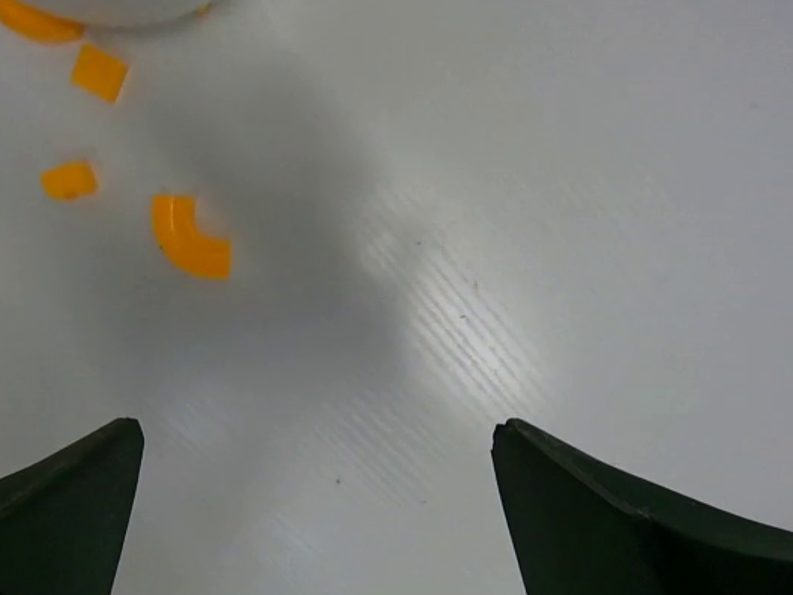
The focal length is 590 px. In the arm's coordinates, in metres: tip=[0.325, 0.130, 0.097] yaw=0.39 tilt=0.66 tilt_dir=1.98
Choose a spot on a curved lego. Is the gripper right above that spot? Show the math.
Curved lego: pixel (30, 21)
Going straight down, the gripper lands at: (321, 347)
Gap right in the picture ≈ -0.111 m
Gap up in the picture ≈ 0.131 m
Picture right, in the arm's axes = (cos(yaw), sin(yaw)) = (cos(0.39), sin(0.39)) = (0.925, 0.380)
Picture up, in the arm's axes = (-sin(yaw), cos(yaw)) = (-0.380, 0.925)
Move = gap right × picture right + gap up × picture up = -0.111 × (0.925, 0.380) + 0.131 × (-0.380, 0.925) = (-0.152, 0.079) m
Target = tip + move = (0.325, 0.130) + (-0.152, 0.079) = (0.173, 0.209) m
Length of the move = √((-0.152)² + 0.079²) = 0.171 m
Lined up (within 0.02 m)? 0.171 ≥ 0.02, so no
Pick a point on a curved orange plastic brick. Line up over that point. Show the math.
Curved orange plastic brick: pixel (200, 254)
Going straight down, the gripper lands at: (321, 347)
Gap right in the picture ≈ -0.049 m
Gap up in the picture ≈ 0.041 m
Picture right, in the arm's axes = (cos(yaw), sin(yaw)) = (cos(0.39), sin(0.39)) = (0.925, 0.380)
Picture up, in the arm's axes = (-sin(yaw), cos(yaw)) = (-0.380, 0.925)
Move = gap right × picture right + gap up × picture up = -0.049 × (0.925, 0.380) + 0.041 × (-0.380, 0.925) = (-0.061, 0.019) m
Target = tip + move = (0.325, 0.130) + (-0.061, 0.019) = (0.264, 0.149) m
Length of the move = √((-0.061)² + 0.019²) = 0.064 m
Lined up before the move (within 0.02 m)? 0.064 ≥ 0.02, so no
